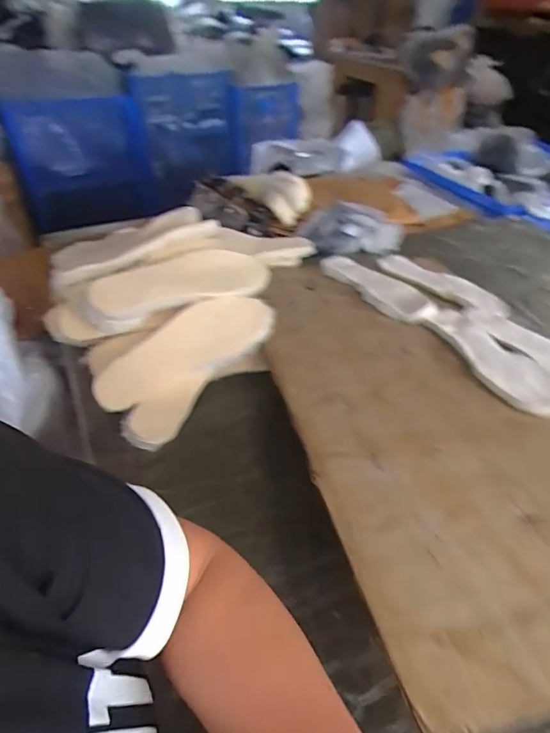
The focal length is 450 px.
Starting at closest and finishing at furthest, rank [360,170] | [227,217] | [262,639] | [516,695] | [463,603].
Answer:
[262,639], [516,695], [463,603], [227,217], [360,170]

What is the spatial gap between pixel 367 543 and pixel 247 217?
0.80 m

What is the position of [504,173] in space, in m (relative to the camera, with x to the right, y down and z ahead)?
(0.743, -0.625, 1.451)

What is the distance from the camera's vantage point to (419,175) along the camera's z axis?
1448mm

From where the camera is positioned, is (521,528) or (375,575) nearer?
(375,575)

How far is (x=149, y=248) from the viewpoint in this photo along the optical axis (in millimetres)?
719

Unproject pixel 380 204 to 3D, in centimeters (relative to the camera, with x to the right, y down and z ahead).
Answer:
(28.9, -44.4, 123.1)

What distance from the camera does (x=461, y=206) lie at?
52.05 inches

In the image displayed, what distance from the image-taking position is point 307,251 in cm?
100.7

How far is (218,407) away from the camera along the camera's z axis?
0.68 meters

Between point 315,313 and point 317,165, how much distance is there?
1090 mm

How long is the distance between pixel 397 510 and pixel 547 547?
142mm

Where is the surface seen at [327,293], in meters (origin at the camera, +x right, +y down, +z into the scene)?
(0.103, -0.143, 0.871)

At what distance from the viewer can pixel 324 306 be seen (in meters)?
0.82

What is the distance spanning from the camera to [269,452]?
0.62m

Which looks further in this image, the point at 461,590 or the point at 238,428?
the point at 238,428

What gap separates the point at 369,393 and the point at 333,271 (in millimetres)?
394

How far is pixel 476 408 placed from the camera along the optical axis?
607 mm

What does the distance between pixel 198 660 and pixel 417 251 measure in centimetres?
101.4

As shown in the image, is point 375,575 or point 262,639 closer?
point 262,639

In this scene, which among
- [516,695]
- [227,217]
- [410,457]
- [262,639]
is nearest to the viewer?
[262,639]

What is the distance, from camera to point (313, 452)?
51.9 cm

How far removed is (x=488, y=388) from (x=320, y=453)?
28.4cm
